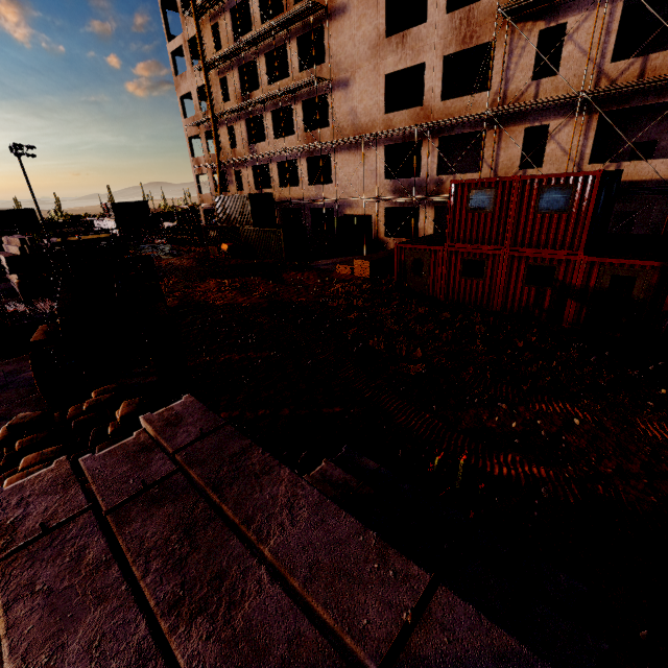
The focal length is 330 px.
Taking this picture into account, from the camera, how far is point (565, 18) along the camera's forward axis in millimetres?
15266

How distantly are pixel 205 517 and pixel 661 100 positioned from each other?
2197cm

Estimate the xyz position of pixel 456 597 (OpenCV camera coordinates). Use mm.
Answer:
(693, 1490, 1888)

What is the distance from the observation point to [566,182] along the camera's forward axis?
10930 mm

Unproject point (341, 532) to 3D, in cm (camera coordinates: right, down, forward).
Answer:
(5, 136, 228)

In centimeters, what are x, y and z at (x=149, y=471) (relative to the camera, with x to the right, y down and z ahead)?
(-160, 119, 290)

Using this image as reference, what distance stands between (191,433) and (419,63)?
978 inches

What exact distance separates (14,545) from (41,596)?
577mm

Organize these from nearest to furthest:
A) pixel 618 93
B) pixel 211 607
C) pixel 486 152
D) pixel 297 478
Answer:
pixel 211 607 → pixel 297 478 → pixel 618 93 → pixel 486 152

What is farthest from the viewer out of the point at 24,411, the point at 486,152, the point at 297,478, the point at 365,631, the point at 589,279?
the point at 486,152

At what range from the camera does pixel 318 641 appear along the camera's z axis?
5.71 feet

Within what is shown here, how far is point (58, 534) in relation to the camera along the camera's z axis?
2393 millimetres

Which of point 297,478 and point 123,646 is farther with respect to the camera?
point 297,478

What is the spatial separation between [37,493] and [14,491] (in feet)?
0.74

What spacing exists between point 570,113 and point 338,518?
2140cm

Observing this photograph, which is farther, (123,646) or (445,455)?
(445,455)

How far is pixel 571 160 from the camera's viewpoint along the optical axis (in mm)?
16750

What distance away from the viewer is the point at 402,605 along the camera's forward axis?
6.12ft

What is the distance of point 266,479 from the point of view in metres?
2.74

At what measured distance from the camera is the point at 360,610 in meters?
1.86

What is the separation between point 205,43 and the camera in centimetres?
2945

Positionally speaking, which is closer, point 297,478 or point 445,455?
point 297,478

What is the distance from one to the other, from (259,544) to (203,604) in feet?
1.42
